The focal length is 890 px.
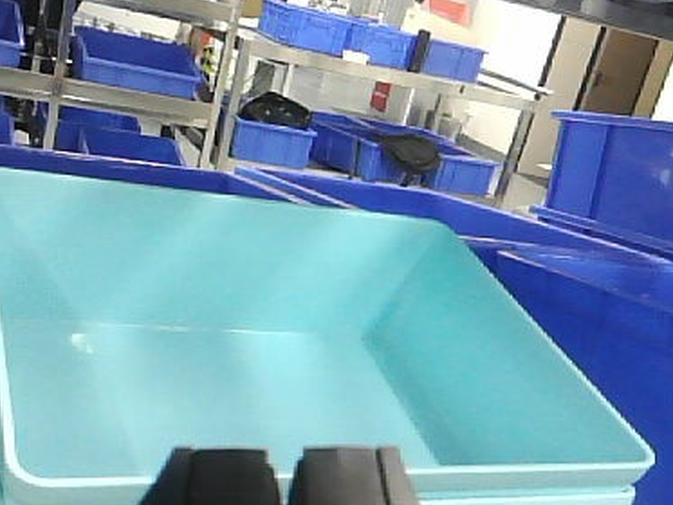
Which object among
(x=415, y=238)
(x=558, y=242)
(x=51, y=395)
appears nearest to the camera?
(x=51, y=395)

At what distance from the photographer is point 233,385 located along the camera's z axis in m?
0.56

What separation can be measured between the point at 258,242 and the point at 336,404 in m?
0.12

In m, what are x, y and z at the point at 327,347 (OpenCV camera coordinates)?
(-0.007, 0.068, 0.638)

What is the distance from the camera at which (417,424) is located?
0.59 metres

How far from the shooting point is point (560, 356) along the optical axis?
53.2cm

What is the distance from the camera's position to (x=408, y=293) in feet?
2.14

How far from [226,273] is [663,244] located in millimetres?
801

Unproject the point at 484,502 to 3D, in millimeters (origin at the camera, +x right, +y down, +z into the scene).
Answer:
(70, 118, 431)

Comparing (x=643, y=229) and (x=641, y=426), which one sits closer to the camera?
(x=641, y=426)

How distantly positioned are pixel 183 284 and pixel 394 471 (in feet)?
1.61

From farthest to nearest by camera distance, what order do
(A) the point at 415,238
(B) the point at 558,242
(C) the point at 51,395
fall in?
(B) the point at 558,242 > (A) the point at 415,238 > (C) the point at 51,395

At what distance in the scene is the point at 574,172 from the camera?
1.37 meters

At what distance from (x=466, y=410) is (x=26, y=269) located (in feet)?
0.94

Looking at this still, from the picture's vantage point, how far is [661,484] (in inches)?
28.68

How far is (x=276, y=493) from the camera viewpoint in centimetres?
10.6

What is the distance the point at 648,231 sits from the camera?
1255mm

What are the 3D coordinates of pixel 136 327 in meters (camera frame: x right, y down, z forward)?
(-0.132, 0.050, 0.581)

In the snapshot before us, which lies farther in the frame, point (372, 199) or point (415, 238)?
point (372, 199)

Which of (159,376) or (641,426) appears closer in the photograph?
(159,376)

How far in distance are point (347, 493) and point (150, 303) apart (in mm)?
496

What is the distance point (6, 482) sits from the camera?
1.086 feet

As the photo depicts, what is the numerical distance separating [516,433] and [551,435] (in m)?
0.02
